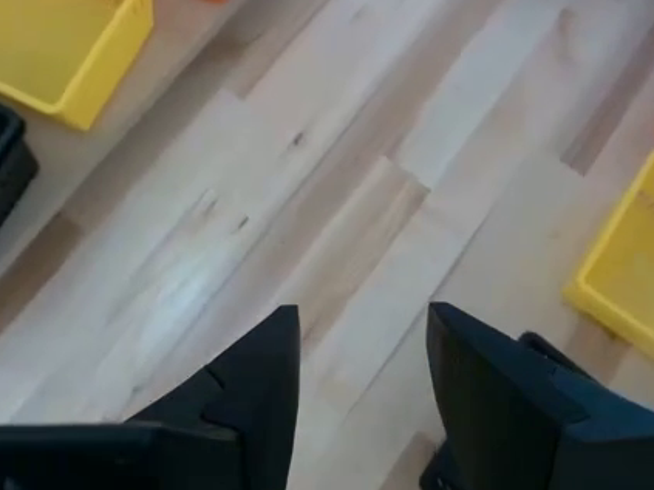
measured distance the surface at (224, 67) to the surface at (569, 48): 11 inches.
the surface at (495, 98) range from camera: 15 inches.
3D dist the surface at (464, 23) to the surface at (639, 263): 9 inches.
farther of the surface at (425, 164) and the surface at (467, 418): The surface at (425, 164).
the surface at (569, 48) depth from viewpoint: 16 inches.
